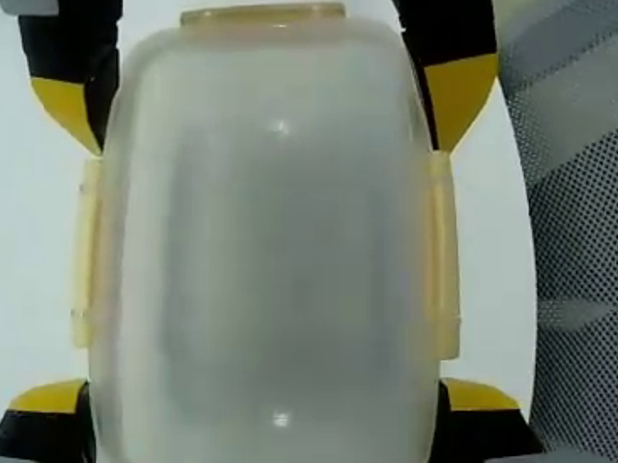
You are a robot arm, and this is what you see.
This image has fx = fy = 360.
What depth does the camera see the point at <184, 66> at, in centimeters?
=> 13.7 centimeters
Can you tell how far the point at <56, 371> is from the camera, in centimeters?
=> 15.7 centimeters
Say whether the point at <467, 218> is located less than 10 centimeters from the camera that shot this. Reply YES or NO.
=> NO
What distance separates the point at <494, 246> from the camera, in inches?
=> 6.9 inches
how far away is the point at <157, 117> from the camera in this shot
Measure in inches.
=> 5.3 inches
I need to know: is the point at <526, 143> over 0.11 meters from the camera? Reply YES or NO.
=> YES
